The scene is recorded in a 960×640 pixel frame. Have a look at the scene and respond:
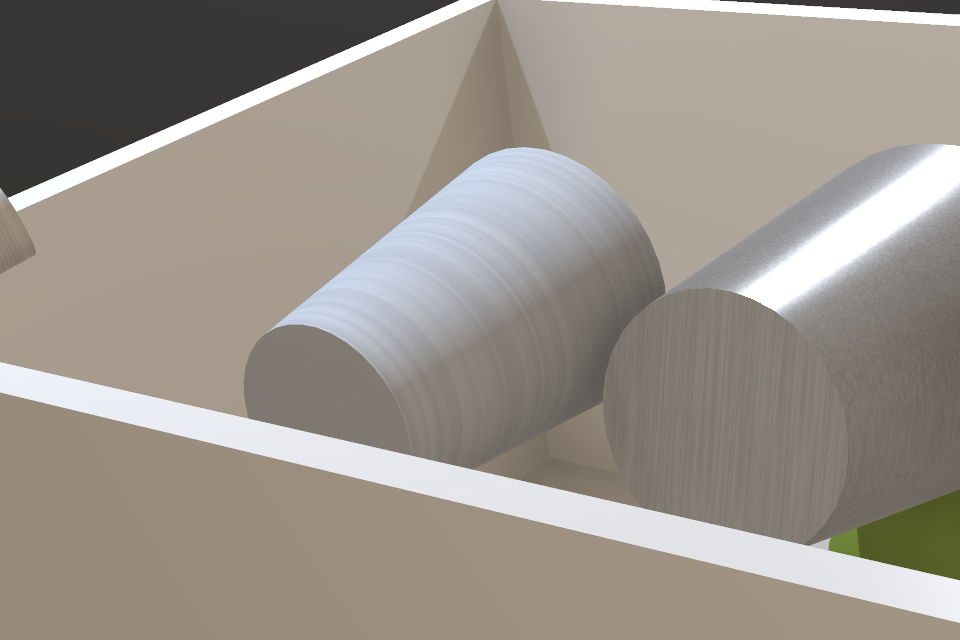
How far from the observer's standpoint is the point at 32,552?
0.430 metres

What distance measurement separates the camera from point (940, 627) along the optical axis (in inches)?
11.77

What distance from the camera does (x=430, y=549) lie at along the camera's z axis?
0.357 metres

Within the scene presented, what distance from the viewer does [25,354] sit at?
1.747ft

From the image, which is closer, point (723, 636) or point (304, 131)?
point (723, 636)

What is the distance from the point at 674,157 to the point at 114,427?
29.8cm

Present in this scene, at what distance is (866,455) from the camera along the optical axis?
0.428 m

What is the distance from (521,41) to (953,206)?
22.8 cm

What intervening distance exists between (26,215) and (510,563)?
226 mm

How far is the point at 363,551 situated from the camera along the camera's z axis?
1.207ft

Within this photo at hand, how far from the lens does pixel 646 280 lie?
1.541ft

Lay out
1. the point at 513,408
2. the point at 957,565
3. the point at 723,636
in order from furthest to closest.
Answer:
the point at 957,565
the point at 513,408
the point at 723,636

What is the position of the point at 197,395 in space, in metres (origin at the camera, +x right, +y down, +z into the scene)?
(-0.080, 0.021, 0.586)

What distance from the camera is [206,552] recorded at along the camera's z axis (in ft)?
1.297

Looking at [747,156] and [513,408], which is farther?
[747,156]

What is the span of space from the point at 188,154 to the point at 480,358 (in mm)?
166

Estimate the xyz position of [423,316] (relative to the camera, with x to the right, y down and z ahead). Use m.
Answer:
(-0.012, -0.001, 0.431)
